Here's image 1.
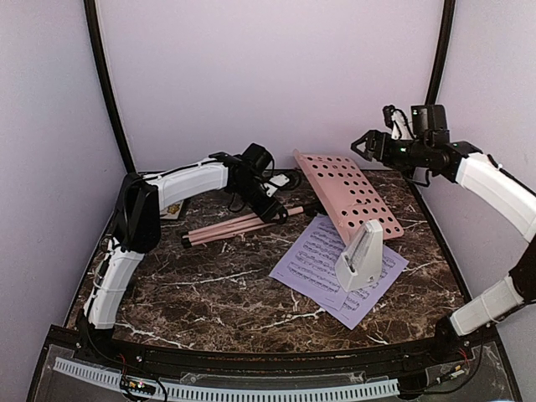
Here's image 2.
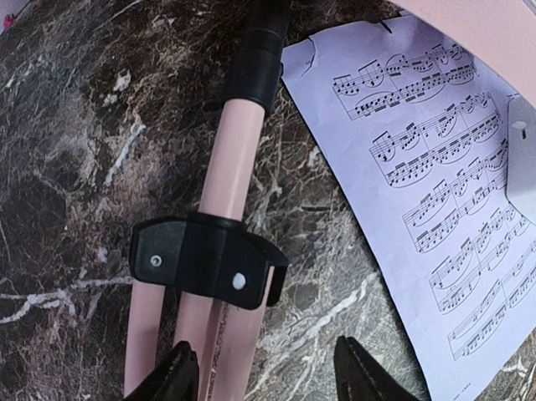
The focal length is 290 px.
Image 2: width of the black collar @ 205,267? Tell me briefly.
The black collar @ 205,267: about 0.030 m.
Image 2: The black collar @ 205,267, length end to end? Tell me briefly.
Probably 0.059 m.
